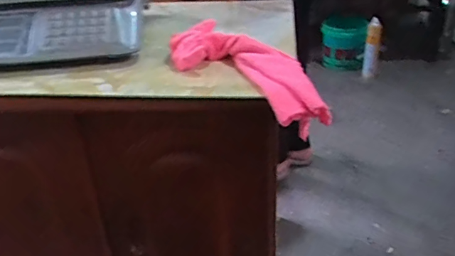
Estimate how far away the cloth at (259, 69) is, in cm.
68.1
